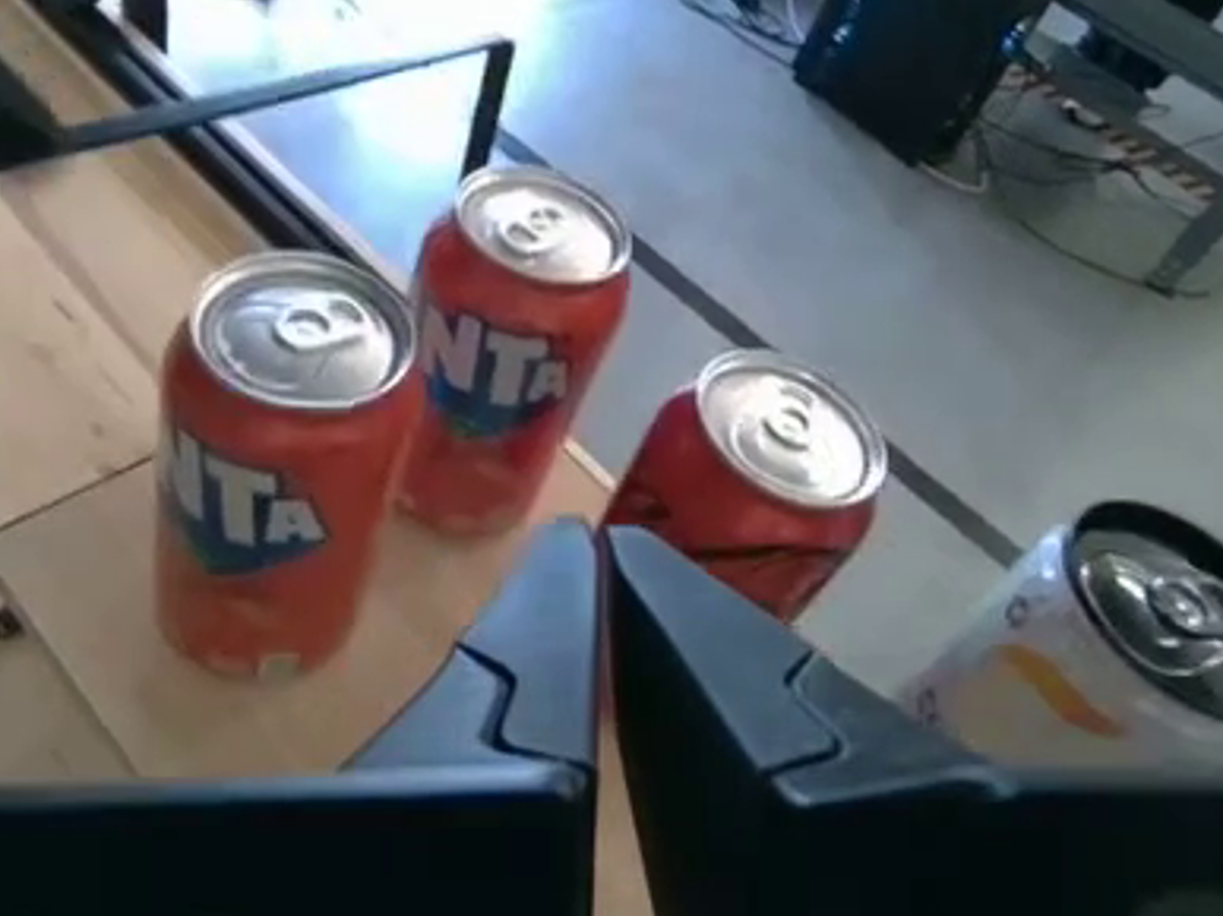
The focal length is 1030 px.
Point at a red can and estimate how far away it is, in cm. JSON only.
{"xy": [753, 478], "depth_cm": 25.6}
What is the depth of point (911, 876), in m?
0.04
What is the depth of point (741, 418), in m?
0.27
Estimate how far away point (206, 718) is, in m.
0.31
